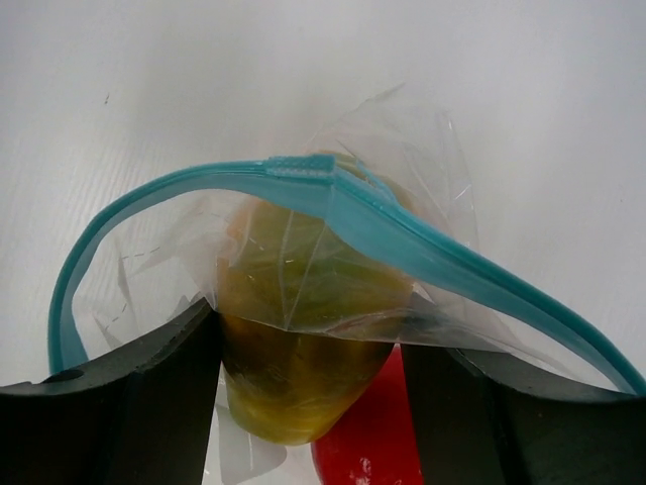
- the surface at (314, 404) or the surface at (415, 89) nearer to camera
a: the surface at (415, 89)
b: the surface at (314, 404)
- b
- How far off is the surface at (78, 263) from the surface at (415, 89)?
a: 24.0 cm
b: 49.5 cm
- a
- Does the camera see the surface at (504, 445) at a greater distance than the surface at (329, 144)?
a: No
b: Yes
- a
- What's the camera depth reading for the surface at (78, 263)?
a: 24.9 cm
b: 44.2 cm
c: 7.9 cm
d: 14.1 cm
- a
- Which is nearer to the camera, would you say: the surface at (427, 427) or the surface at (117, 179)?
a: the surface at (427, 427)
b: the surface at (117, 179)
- a
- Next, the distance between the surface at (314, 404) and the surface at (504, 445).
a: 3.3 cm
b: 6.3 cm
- b
